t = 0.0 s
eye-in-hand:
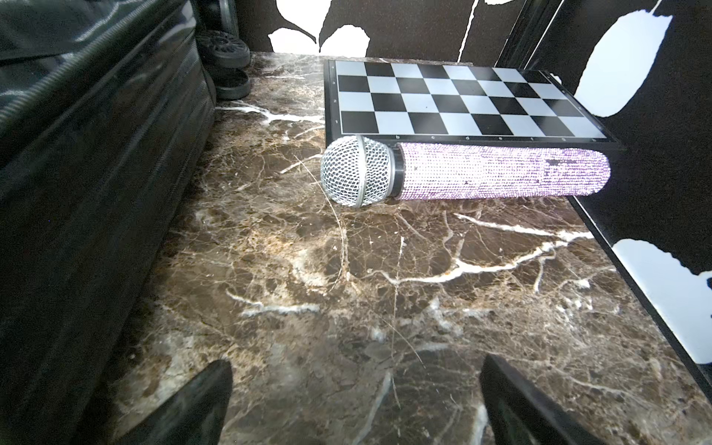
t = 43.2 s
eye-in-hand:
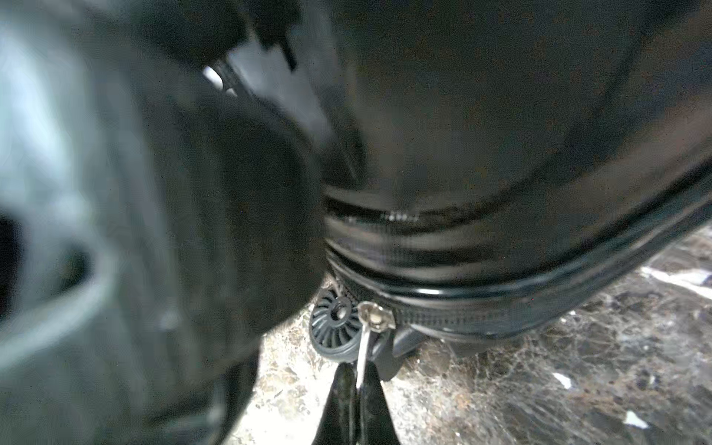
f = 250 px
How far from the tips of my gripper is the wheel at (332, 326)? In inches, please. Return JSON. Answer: {"answer_in": 3.0}
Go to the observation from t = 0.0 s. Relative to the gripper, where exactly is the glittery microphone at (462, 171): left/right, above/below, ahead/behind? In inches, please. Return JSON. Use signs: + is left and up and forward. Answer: {"left_in": -3.2, "up_in": 1.5, "forward_in": 4.9}
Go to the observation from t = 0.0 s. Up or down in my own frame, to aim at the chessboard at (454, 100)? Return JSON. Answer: {"answer": "up"}
